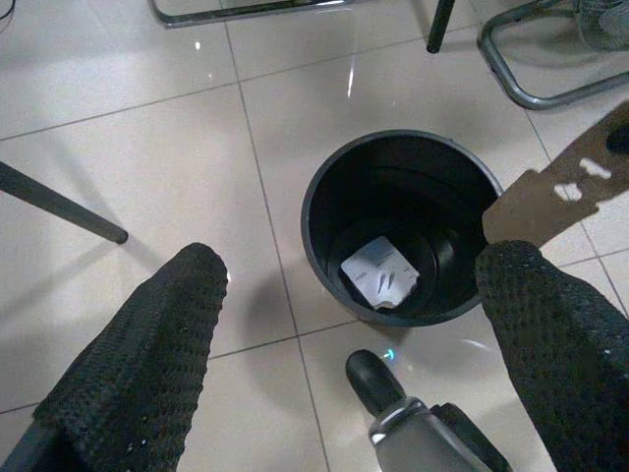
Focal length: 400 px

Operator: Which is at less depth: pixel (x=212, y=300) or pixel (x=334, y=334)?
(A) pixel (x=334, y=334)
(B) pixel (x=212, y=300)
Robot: B
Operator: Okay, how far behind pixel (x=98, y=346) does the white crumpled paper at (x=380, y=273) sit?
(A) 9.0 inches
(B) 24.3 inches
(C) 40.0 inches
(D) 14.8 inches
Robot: B
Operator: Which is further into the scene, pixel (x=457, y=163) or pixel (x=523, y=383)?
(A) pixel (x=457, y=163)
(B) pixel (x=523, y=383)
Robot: A
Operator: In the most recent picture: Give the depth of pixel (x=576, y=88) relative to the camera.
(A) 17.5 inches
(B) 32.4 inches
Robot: B
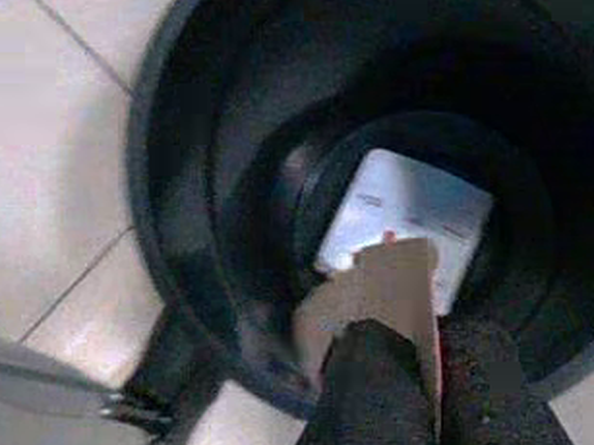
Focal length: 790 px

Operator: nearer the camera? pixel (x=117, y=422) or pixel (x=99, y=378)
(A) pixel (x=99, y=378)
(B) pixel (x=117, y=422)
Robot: B
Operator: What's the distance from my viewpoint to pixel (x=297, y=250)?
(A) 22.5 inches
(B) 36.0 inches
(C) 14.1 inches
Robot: A
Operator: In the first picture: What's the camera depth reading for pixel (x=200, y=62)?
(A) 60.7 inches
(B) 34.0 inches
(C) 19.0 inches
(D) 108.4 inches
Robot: B
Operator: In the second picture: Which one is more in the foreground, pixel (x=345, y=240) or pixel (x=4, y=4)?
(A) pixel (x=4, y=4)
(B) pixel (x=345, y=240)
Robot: B
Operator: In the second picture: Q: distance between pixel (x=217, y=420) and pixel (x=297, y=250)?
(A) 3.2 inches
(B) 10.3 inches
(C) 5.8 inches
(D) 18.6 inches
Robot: C
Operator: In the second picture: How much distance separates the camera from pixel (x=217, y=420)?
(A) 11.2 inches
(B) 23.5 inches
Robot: B
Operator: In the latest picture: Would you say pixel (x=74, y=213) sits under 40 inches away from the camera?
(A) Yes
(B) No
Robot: A
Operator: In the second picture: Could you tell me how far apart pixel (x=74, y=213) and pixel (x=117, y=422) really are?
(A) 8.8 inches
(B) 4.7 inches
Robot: A
